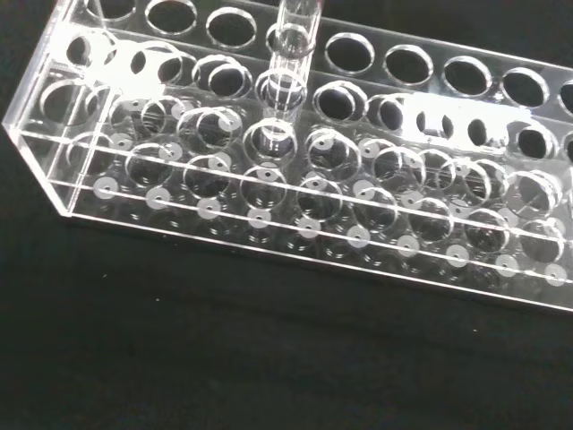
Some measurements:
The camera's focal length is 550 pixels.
Point to a test tube, then give the depth in millimetres.
(284, 84), 220 millimeters
